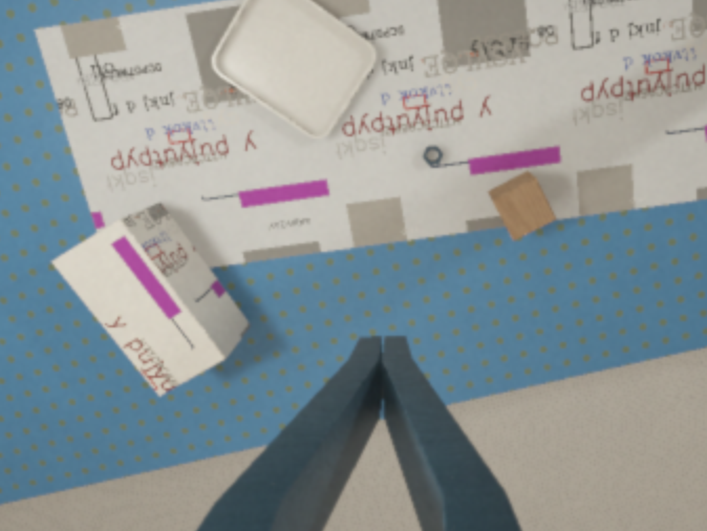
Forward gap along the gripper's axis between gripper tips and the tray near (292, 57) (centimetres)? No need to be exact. 30 centimetres
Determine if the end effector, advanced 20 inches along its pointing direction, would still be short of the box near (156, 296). No
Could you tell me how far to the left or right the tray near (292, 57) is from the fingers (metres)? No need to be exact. 0.09 metres to the left
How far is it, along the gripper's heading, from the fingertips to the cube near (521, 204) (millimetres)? 264 millimetres
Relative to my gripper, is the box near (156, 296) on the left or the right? Left
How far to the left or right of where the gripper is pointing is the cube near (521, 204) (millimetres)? 101 millimetres to the right
